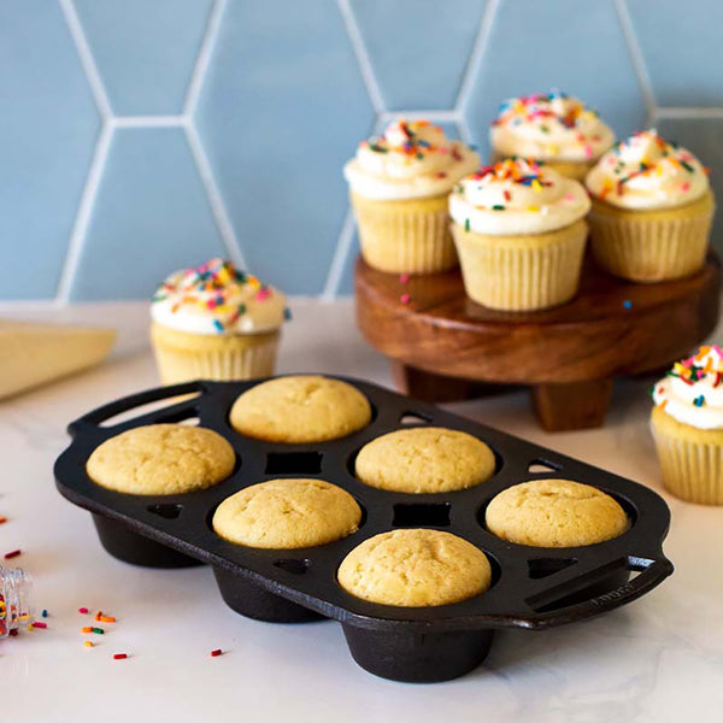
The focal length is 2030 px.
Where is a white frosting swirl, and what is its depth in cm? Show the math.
Location: (517, 200)
Edge pixels: (450, 201), (588, 198)
Size in the image = √((588 − 450)² + (201 − 198)²) = 138 px
Real size ≈ 7.3 cm
Distance = focal length × real size ÷ size in the image = 2030 × 7.3 ÷ 138 = 107.4 cm
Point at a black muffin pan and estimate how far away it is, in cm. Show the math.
Location: (316, 570)
Edge pixels: (56, 474), (668, 575)
Size in the image = √((668 − 56)² + (575 − 474)²) = 620 px
Real size ≈ 28.3 cm
Distance = focal length × real size ÷ size in the image = 2030 × 28.3 ÷ 620 = 92.7 cm
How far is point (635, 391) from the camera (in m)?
1.166
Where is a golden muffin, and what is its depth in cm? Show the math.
Location: (415, 569)
Edge pixels: (339, 569), (491, 569)
Size in the image = 491 − 339 = 152 px
Real size ≈ 6.6 cm
Distance = focal length × real size ÷ size in the image = 2030 × 6.6 ÷ 152 = 88.1 cm
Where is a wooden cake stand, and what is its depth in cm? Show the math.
Location: (533, 340)
Edge pixels: (366, 336), (713, 325)
Size in the image = √((713 − 366)² + (336 − 325)²) = 347 px
Real size ≈ 18.6 cm
Distance = focal length × real size ÷ size in the image = 2030 × 18.6 ÷ 347 = 108.8 cm
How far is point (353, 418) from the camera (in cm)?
103.0
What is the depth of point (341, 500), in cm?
94.4
